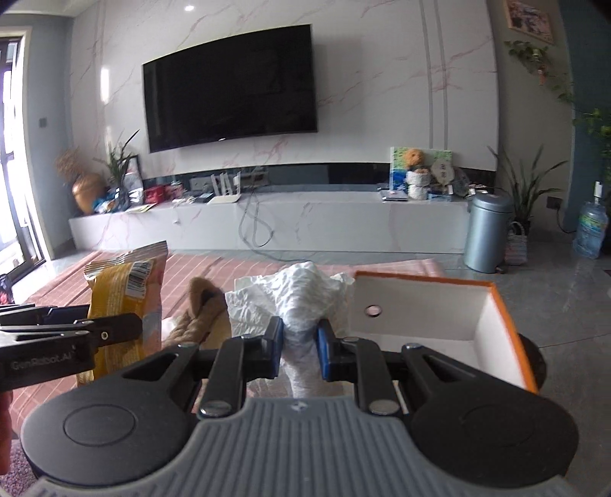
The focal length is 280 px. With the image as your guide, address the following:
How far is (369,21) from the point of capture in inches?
49.32

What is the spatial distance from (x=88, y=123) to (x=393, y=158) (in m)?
2.509

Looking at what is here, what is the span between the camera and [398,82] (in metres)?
1.409

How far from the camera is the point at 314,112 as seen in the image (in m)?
1.488

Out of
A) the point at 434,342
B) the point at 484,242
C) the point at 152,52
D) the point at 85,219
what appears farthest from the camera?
the point at 85,219

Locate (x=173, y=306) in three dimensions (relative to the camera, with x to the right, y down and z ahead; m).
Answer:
(-0.268, 0.102, 0.550)

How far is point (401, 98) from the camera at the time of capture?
1452 mm

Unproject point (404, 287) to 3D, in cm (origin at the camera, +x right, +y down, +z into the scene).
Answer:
(14.7, 4.2, 39.1)

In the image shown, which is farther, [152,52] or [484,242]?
[152,52]

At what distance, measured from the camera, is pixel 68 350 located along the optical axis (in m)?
0.092

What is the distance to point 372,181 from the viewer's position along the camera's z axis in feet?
5.713

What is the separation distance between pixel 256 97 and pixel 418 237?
1.259m

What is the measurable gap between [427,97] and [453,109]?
0.179 meters

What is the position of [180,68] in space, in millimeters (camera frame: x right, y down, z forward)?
(-795, -1231, 1443)

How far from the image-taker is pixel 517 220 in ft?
4.633

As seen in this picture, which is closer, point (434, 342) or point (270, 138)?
point (434, 342)

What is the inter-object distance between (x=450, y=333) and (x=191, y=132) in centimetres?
182.3

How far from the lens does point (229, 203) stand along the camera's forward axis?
166.7cm

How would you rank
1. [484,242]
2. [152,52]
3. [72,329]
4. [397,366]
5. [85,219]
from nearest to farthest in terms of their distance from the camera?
[397,366]
[72,329]
[484,242]
[152,52]
[85,219]

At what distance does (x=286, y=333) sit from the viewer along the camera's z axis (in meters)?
0.131

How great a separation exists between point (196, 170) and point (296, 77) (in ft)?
3.128

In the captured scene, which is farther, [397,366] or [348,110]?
[348,110]

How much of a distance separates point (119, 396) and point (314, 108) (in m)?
1.678
